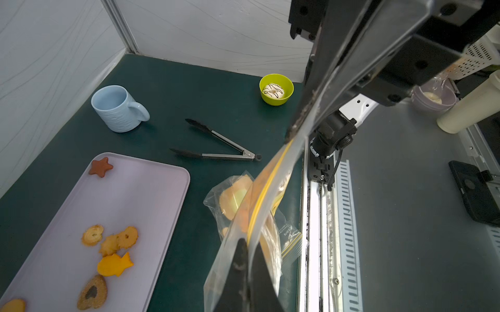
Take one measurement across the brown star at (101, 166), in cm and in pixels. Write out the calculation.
Physical span ≈ 5.0 cm
Endpoints: (91, 163), (110, 169)
Apparent span = √((110 - 91)² + (169 - 163)²) = 20 px
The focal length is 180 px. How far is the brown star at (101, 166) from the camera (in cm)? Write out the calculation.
Distance = focal length × physical span / apparent span = 180 × 5.0 / 20 = 45.0 cm
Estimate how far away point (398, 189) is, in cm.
47.4
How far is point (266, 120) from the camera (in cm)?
55.9
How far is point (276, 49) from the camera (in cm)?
61.1
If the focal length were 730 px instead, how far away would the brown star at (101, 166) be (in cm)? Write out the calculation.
Distance = focal length × physical span / apparent span = 730 × 5.0 / 20 = 182.5 cm
